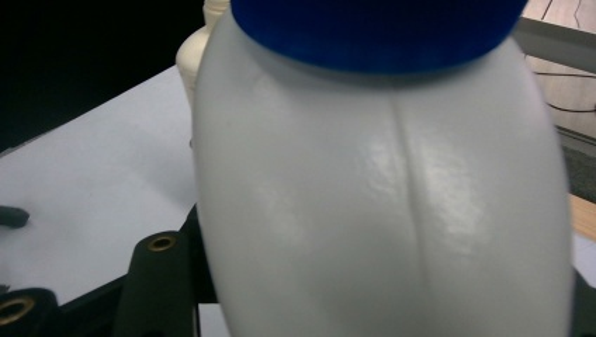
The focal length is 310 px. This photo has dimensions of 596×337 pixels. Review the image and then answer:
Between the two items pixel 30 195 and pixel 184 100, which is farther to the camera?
pixel 184 100

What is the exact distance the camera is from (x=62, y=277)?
30.0 cm

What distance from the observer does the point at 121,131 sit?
0.440 m

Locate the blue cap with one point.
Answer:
[380,32]

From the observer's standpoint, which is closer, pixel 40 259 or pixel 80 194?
pixel 40 259

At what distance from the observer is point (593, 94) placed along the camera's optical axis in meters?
1.552

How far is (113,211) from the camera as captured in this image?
351mm

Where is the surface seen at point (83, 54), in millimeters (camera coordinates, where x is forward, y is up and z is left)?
(985, 371, 694)

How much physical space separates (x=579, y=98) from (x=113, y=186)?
2.055 metres

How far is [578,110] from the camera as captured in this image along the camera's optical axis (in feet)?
4.836

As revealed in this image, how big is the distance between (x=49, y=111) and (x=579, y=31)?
201.6 cm

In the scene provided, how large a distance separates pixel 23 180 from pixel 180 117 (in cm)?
20.8

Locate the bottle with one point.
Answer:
[380, 195]

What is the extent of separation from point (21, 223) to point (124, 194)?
0.343 ft

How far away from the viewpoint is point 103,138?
1.410 feet

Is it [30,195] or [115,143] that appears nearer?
[30,195]

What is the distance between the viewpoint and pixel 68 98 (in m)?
1.039

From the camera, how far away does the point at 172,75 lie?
538 mm

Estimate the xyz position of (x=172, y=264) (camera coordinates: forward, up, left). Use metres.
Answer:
(0.065, -0.021, 0.027)
